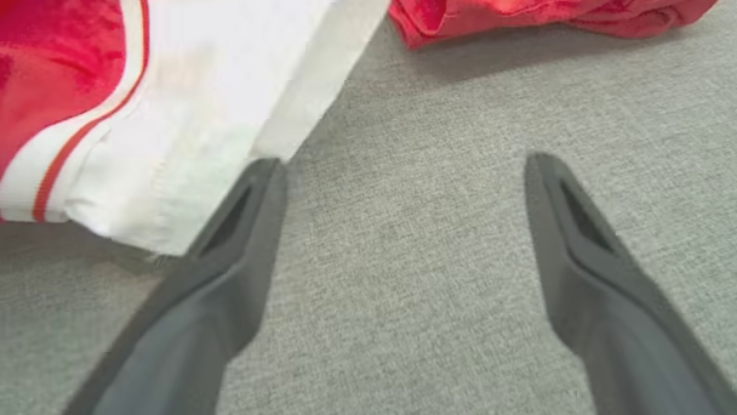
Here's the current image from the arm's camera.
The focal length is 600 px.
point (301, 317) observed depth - 18.7 centimeters.
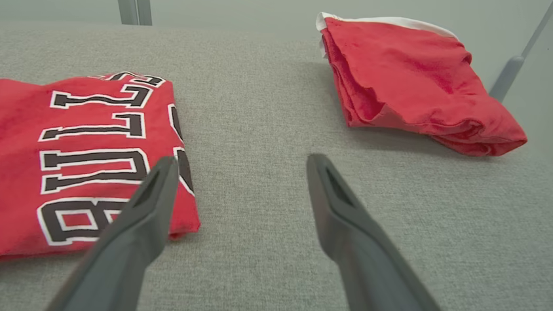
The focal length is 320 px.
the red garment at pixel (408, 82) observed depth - 29.7 centimeters.
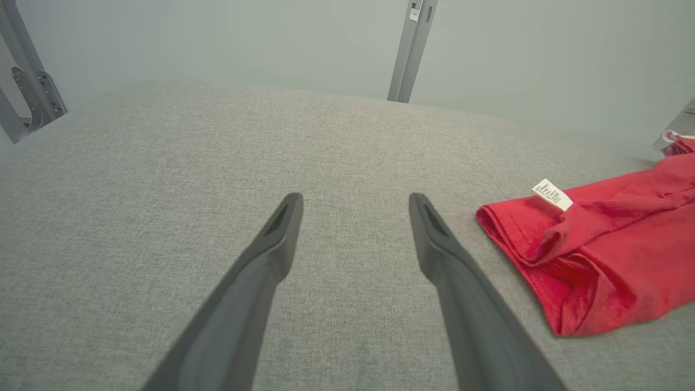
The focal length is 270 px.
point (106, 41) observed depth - 66.3 centimeters.
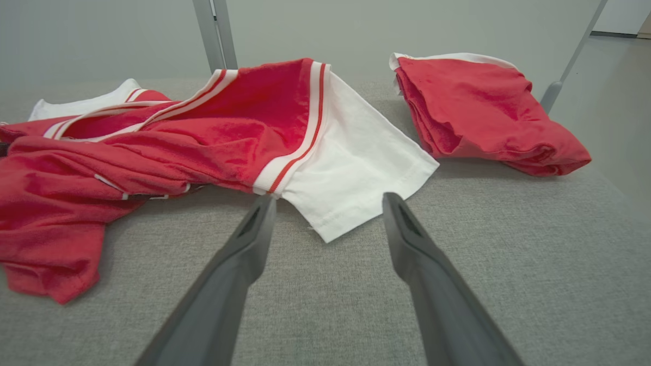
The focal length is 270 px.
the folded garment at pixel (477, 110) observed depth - 25.6 centimeters.
